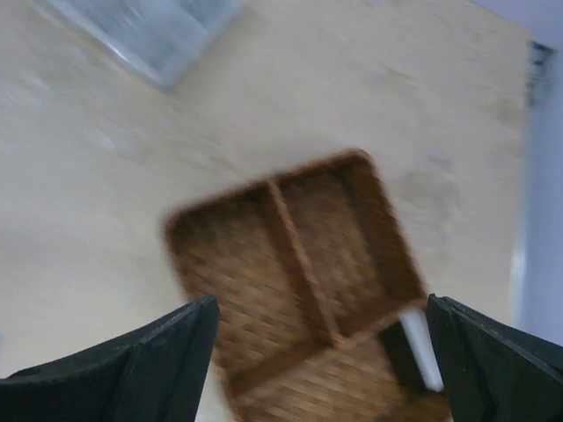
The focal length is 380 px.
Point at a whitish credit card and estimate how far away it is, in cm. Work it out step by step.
Pixel: (420, 348)
Edge pixels: (410, 308), (435, 391)
Apparent span = sqrt((435 - 410)^2 + (391 - 308)^2) = 87 px
Physical span: about 8.2 cm
Depth = focal length * physical span / apparent span = 380 * 8.2 / 87 = 35.8 cm
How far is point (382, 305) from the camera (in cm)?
38.2
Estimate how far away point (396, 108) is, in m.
0.459
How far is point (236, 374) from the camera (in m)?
0.345
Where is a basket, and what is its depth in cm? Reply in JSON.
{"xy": [300, 265], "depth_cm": 32.9}
